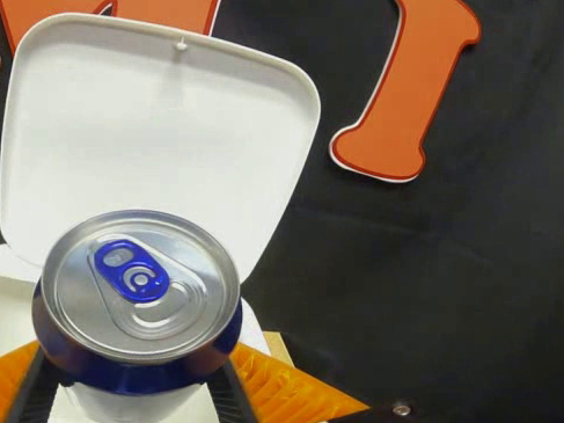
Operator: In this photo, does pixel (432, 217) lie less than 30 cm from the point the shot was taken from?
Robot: No.
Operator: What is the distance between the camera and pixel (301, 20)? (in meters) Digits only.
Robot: 0.346
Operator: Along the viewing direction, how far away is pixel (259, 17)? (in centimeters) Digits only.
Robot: 33.1
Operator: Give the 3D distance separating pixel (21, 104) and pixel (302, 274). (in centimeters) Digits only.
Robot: 47.3
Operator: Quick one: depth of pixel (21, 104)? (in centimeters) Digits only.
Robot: 17.2
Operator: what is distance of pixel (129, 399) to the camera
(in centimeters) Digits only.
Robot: 9.1
